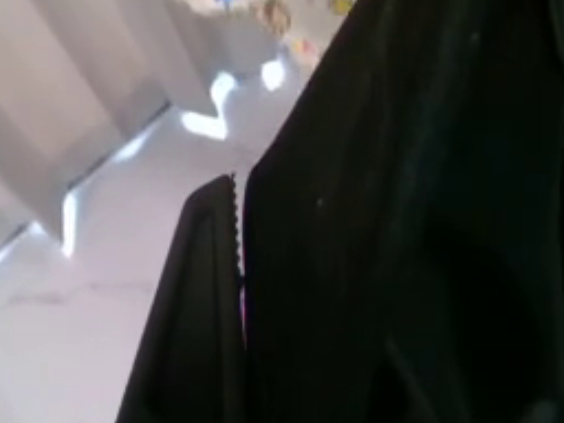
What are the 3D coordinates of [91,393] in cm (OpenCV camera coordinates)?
(-34.2, 32.8, 124.3)

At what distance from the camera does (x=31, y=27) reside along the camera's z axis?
3.988ft

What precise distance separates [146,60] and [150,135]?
17.2 centimetres

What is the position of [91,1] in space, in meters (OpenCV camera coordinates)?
(-0.346, -0.382, 1.265)

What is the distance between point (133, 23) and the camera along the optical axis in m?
1.324

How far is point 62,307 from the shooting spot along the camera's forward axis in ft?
4.434

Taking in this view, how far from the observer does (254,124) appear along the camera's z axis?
1.482 meters

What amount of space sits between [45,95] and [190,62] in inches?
11.36

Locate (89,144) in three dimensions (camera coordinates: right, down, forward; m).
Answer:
(-0.407, -0.141, 1.472)

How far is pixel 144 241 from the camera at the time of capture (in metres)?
1.397

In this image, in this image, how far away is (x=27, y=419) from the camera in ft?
4.059

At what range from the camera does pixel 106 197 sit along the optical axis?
1468 mm

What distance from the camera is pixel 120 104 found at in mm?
1468

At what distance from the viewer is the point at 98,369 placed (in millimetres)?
1265
